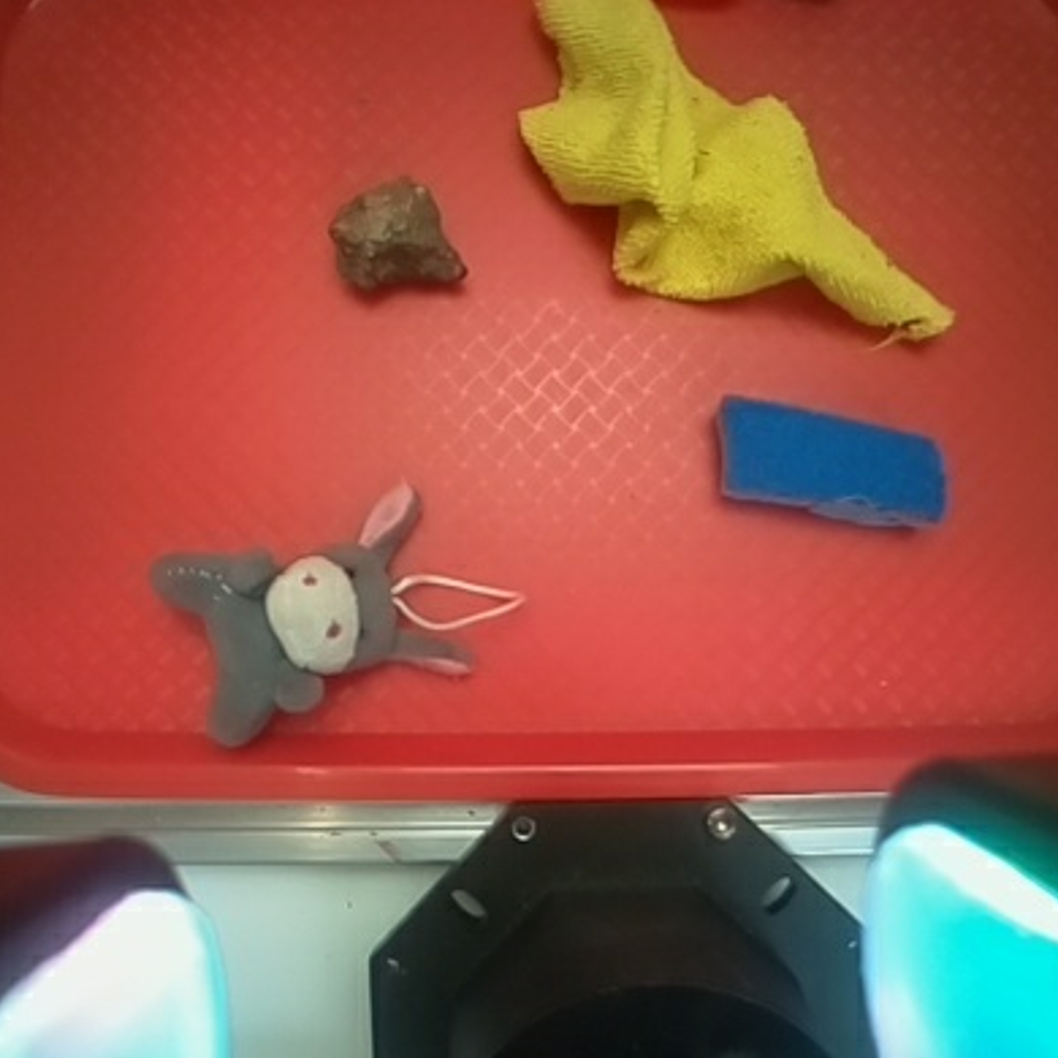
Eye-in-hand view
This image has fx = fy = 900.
To grasp the blue sponge at pixel (853, 470), the gripper must open about 3 cm.
In real life, the blue sponge at pixel (853, 470) is about 7 cm long.
Seen from the camera, the tray at pixel (147, 367) lies at a depth of 29 cm.
